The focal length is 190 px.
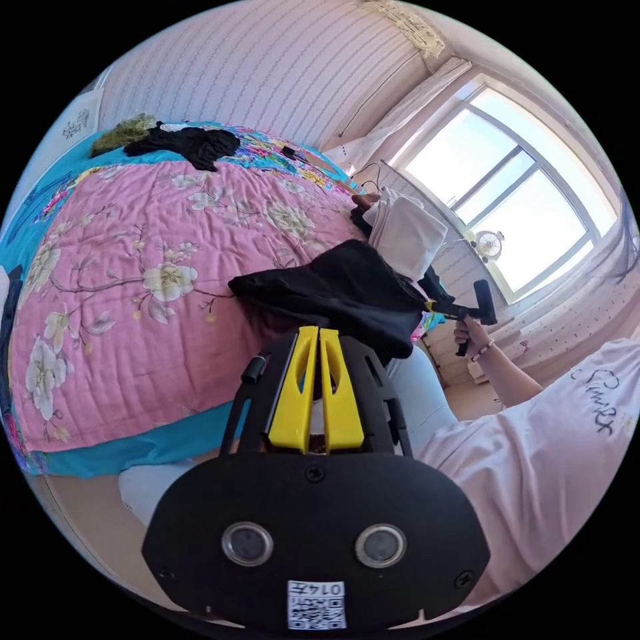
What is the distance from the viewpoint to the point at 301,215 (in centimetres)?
71.5

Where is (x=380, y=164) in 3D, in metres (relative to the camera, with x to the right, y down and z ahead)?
(0.812, -2.298, 1.986)

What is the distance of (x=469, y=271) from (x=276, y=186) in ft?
6.705

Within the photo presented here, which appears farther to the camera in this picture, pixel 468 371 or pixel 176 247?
pixel 468 371

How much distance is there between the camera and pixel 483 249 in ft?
4.847

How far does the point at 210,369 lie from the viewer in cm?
30.4

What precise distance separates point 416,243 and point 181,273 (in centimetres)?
95.8

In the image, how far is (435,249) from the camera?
0.849m

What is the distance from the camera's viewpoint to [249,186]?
627 millimetres

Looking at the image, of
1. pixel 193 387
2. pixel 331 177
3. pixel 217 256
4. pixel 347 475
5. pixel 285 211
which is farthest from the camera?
pixel 331 177

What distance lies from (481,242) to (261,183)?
2.158 m

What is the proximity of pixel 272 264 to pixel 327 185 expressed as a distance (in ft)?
3.696

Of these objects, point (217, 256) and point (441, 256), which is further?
point (441, 256)

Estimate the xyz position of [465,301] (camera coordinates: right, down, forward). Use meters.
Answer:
(1.613, -0.285, 1.750)

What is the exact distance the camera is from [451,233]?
5.508 ft

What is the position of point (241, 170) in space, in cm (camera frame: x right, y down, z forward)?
(-39.6, -76.1, 67.1)

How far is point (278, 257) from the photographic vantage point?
52.7 centimetres

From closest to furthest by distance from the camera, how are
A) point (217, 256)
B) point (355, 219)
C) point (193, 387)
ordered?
1. point (193, 387)
2. point (217, 256)
3. point (355, 219)

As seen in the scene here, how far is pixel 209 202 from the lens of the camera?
0.476 meters

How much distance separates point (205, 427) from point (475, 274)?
2418mm

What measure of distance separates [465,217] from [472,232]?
0.778 ft

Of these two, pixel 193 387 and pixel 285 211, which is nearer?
pixel 193 387

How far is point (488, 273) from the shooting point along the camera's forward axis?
1489 mm
